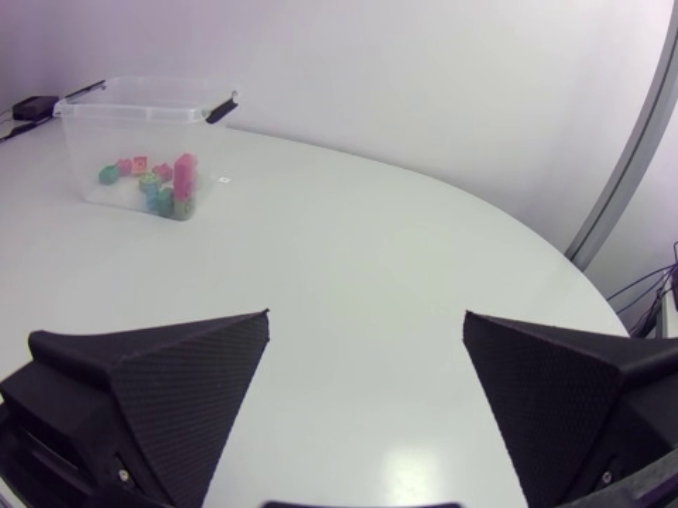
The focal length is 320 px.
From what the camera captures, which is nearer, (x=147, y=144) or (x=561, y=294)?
(x=147, y=144)

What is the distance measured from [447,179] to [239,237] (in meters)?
0.572

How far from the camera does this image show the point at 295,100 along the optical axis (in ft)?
2.357

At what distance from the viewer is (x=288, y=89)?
0.702 m

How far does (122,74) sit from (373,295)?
0.969 m

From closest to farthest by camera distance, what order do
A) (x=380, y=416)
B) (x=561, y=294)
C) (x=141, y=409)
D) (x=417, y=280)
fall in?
(x=141, y=409) < (x=380, y=416) < (x=417, y=280) < (x=561, y=294)

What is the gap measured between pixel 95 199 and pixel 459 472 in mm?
630

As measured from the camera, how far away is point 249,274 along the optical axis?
39.7 centimetres

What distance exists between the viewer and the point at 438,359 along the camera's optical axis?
1.148ft

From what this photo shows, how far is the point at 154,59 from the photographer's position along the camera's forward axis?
26.33 inches

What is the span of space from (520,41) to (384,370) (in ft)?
2.437

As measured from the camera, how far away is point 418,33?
57.6 centimetres

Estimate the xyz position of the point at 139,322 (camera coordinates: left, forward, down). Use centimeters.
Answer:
(22.4, 30.3, 7.8)

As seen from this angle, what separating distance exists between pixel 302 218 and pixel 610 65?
855mm

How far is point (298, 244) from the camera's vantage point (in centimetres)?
46.2

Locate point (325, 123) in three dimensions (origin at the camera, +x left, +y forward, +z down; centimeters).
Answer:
(3.7, 74.7, -32.1)

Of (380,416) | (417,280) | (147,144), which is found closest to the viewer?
(380,416)

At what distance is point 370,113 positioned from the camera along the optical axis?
0.716 metres

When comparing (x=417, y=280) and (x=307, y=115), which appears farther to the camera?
(x=307, y=115)

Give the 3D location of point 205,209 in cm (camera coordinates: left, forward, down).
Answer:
(21.4, 48.0, -6.8)

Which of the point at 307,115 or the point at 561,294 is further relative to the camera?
the point at 307,115

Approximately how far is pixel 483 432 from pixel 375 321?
7.25 inches

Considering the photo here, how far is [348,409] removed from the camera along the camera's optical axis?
0.285m
